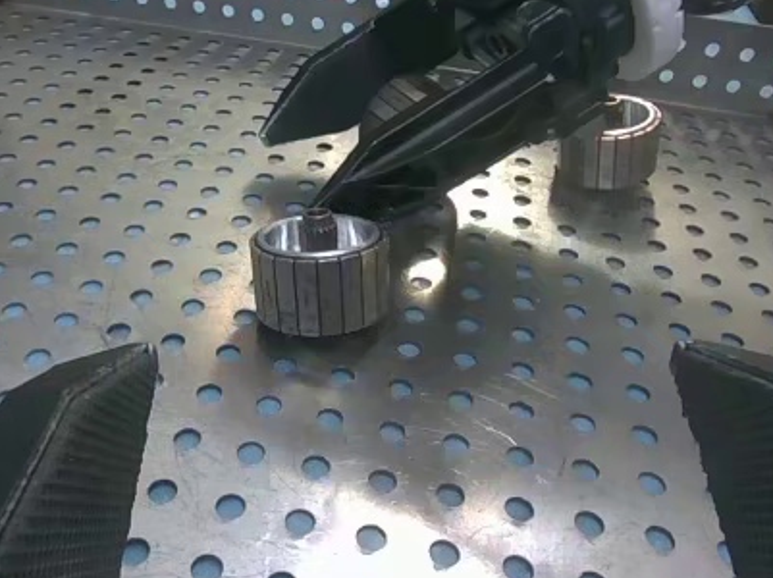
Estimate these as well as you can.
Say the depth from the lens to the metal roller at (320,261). roughly 18.6 cm
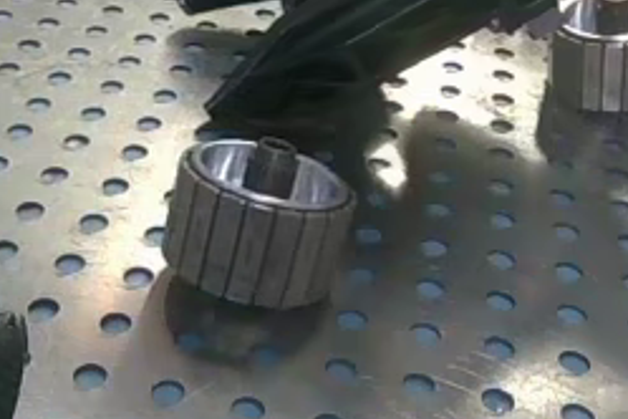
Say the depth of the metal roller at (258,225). roughly 18.8 cm
